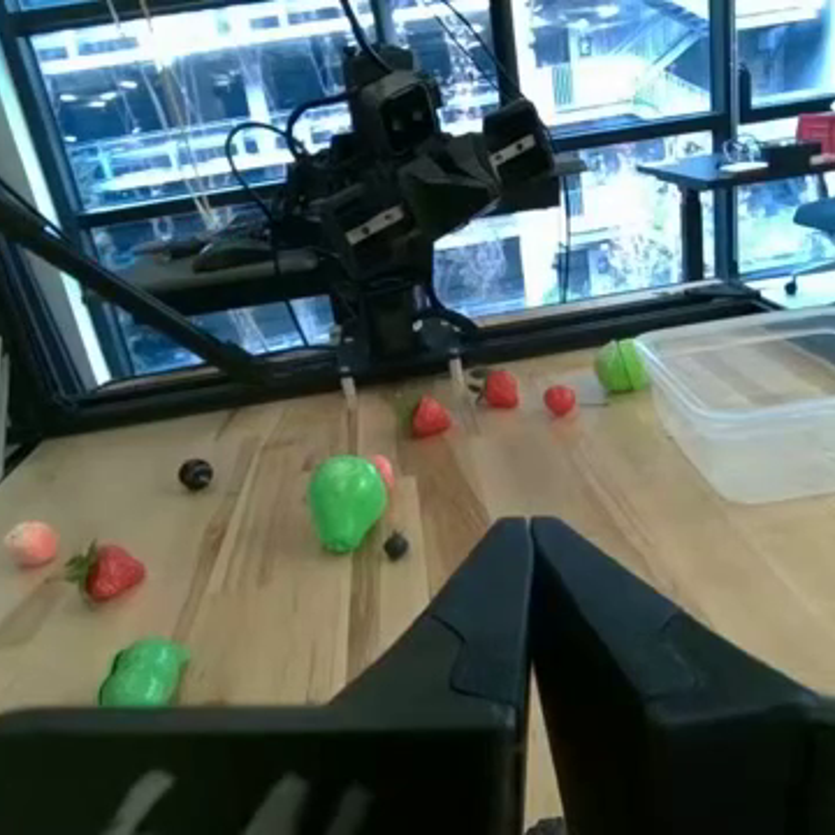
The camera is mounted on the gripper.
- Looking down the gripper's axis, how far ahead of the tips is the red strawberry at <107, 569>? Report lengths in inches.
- 11.4 inches
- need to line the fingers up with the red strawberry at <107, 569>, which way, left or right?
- left
